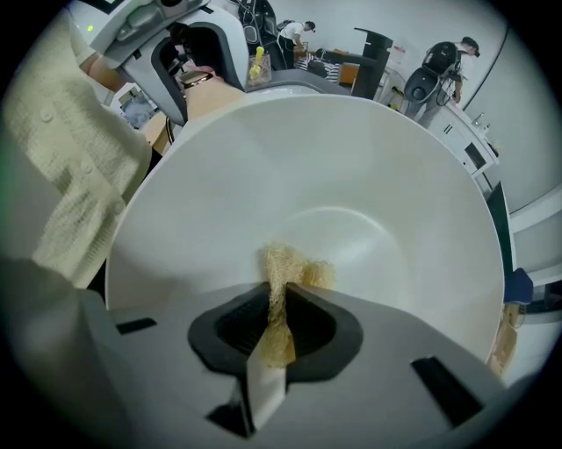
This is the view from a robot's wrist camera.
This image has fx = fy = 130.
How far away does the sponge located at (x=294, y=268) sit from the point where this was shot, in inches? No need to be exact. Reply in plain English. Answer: The sponge located at (x=294, y=268) sits about 4 in away.
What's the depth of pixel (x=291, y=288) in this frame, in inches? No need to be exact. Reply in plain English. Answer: Pixel (x=291, y=288) sits about 4 in away.
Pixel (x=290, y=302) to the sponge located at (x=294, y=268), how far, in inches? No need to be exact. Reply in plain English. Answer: They're about 1 in apart.
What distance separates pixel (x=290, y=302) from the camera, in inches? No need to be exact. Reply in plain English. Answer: 4 in from the camera.
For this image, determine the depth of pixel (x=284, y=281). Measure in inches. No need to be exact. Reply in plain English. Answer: I'd say 4 in.
